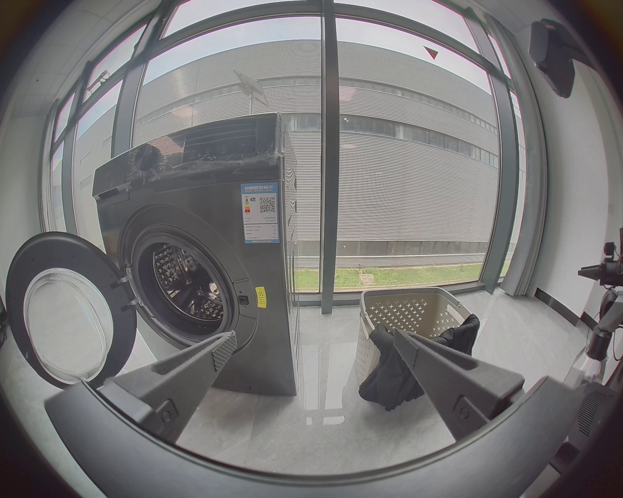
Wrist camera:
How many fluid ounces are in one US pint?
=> There are 16 fluid ounces in one US pint.
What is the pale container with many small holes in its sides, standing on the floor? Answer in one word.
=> Basket
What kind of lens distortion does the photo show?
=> Fisheye-style curved distortion
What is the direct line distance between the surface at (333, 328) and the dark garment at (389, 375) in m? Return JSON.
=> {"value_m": 0.558}
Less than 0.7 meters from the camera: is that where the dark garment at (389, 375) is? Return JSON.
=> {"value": true}
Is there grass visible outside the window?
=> Yes, there is.
